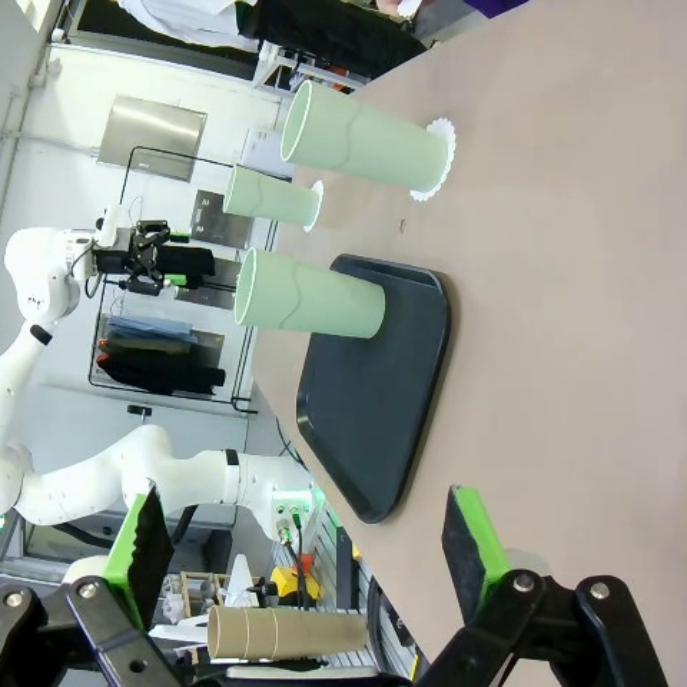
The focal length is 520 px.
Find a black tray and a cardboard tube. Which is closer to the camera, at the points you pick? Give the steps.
Black tray: at (367, 390), depth ≈ 59.1 cm
Cardboard tube: at (242, 633), depth ≈ 69.4 cm
Compare the depths: 59.1 < 69.4
Closer: black tray
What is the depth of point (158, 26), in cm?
210.0
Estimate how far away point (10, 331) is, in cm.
386.1
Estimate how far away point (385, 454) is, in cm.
52.5
